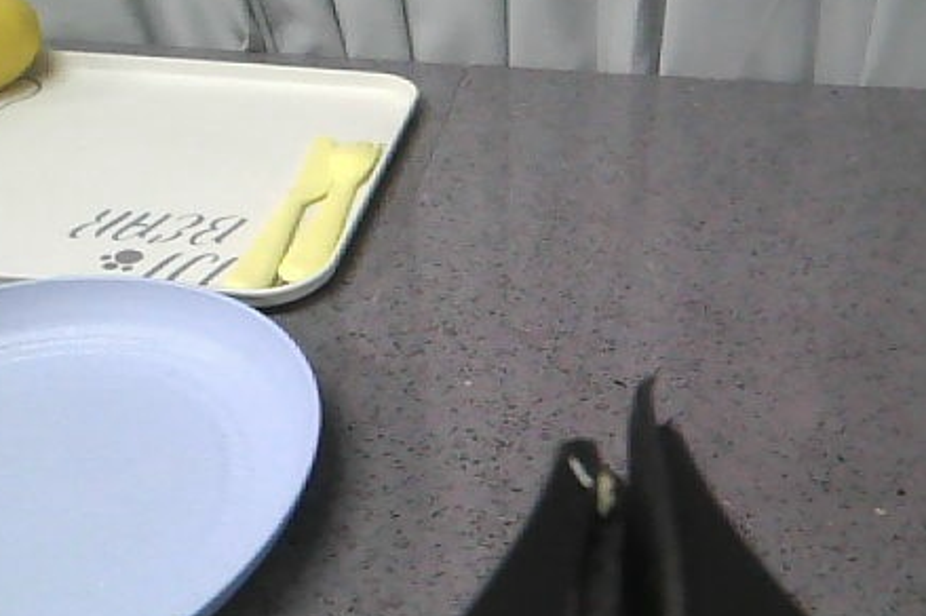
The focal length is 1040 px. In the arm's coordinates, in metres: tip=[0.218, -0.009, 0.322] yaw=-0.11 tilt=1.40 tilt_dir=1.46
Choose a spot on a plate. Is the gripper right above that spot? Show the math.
Plate: pixel (129, 422)
Spot straight below the gripper: below the image
Error right in the image ≈ -0.197 m
Error up in the image ≈ 0.244 m
Image right, in the arm's axes = (cos(yaw), sin(yaw)) = (cos(-0.11), sin(-0.11)) = (0.994, -0.110)
Image up, in the arm's axes = (-sin(yaw), cos(yaw)) = (0.110, 0.994)
Move = error right × image right + error up × image up = -0.197 × (0.994, -0.110) + 0.244 × (0.110, 0.994) = (-0.169, 0.264) m
Goal = tip + move = (0.218, -0.009) + (-0.169, 0.264) = (0.049, 0.255) m
Length of the move = √((-0.169)² + 0.264²) = 0.313 m
Lined up (within 0.02 m)? 0.313 ≥ 0.02, so no
